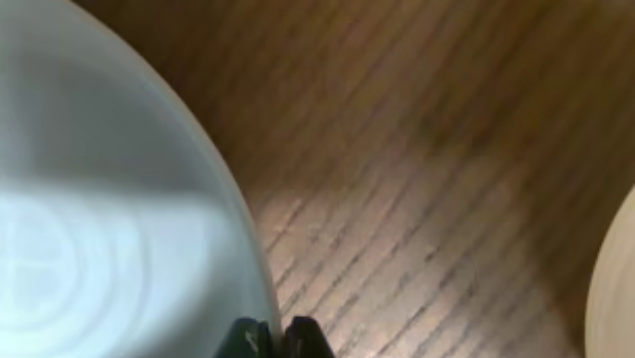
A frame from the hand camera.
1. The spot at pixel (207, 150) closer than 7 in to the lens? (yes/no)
yes
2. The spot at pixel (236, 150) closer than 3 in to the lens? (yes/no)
no
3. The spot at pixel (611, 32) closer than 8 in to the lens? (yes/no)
yes
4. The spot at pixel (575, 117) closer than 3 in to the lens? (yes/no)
no
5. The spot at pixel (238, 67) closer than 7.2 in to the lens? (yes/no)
yes
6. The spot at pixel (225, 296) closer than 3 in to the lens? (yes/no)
no
